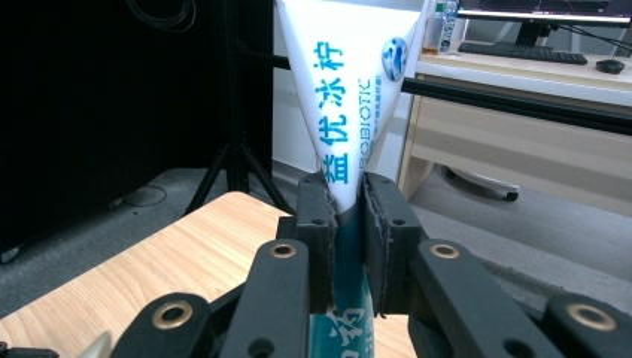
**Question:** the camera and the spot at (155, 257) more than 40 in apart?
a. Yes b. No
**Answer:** b. No

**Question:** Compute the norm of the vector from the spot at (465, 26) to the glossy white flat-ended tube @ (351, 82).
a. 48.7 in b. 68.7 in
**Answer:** b. 68.7 in

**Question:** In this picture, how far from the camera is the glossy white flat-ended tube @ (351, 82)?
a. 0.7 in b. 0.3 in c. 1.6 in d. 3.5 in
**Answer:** d. 3.5 in

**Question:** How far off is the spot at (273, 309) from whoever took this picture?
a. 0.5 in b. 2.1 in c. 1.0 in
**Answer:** b. 2.1 in

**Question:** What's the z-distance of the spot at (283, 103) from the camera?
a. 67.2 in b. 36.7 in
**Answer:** a. 67.2 in

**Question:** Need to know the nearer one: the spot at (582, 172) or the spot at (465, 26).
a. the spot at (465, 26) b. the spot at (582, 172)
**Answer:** b. the spot at (582, 172)

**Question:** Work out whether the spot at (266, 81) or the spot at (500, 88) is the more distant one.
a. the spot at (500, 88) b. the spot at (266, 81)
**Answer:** b. the spot at (266, 81)

